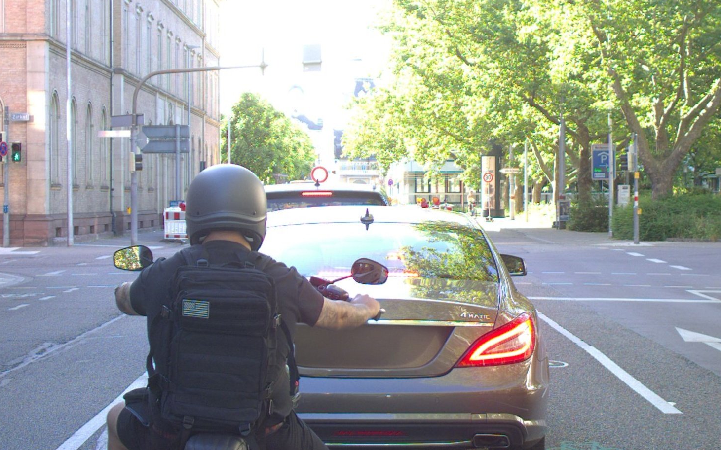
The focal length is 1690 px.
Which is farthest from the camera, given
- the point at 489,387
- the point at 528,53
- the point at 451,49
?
the point at 451,49

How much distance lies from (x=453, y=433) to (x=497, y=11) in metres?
67.1

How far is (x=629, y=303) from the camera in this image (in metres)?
23.7

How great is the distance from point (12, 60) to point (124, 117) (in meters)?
11.9

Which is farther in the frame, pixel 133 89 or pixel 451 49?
pixel 451 49

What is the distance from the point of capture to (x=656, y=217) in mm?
55369

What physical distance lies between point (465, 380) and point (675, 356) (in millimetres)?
8515

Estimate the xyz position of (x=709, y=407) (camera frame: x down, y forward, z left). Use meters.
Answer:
(1.31, 12.13, -2.50)

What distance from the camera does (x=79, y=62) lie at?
51.4m

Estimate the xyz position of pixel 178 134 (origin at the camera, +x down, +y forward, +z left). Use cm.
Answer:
(-345, 6480, 696)

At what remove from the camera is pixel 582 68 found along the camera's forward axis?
57.2 m

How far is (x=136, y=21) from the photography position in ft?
200

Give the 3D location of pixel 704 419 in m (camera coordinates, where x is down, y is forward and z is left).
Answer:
(1.31, 11.50, -2.34)

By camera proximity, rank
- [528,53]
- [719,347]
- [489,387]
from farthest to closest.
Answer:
[528,53] → [719,347] → [489,387]

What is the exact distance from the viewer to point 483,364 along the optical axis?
26.2 feet

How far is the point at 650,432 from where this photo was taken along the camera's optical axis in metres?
10.8

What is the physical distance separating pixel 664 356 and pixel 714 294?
10756 mm

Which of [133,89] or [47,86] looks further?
[133,89]

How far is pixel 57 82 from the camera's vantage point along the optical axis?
48.4 m

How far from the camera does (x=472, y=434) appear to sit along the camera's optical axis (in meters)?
7.86

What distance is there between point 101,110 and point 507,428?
48.4 metres

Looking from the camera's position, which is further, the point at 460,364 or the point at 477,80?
the point at 477,80

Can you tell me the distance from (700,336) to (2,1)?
39.9m
